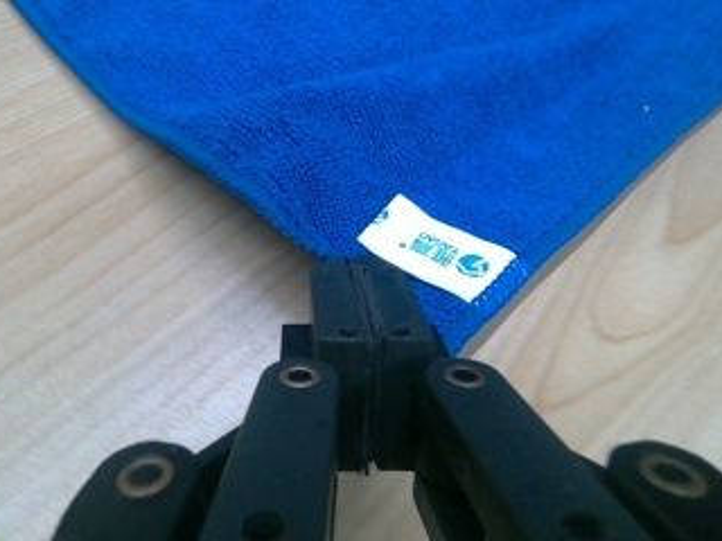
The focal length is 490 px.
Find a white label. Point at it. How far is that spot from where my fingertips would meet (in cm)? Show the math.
Where the fingertips would meet: at (347, 298), depth ≈ 11.2 cm
White label: at (456, 262), depth ≈ 12.0 cm
Forward = object depth - fingertip depth = 12.0 - 11.2 = 0.8 cm
Right of the fingertips ≈ 2.8 cm
Down from the fingertips ≈ -0.8 cm
Straight-line distance = √(forward² + right² + down²) = √(0.8² + 2.8² + (-0.8)²) = 3.0 cm
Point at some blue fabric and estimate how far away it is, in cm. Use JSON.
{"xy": [497, 107], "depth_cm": 16.0}
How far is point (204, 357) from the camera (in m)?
0.12
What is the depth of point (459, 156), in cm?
14.7
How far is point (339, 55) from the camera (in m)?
0.17
